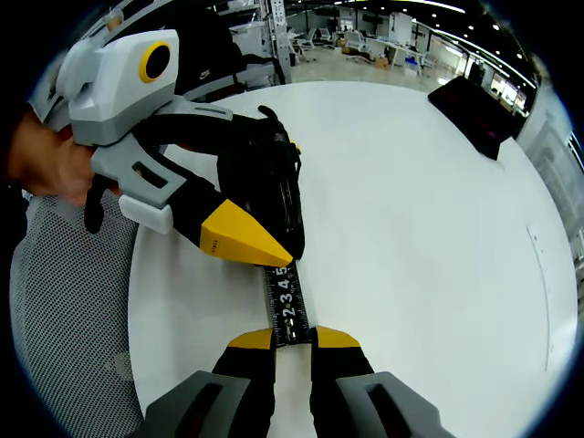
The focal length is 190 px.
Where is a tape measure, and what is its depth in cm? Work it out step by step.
Position in the image: (290, 326)
Opposite edges: (269, 308), (303, 301)
Size in the image = √((303 − 269)² + (308 − 301)²) = 35 px
Physical size ≈ 2.1 cm
Depth = focal length × physical size ÷ size in the image = 190 × 2.1 ÷ 35 = 11.4 cm
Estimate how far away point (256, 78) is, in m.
0.675
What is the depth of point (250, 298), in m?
0.137
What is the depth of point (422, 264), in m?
0.138
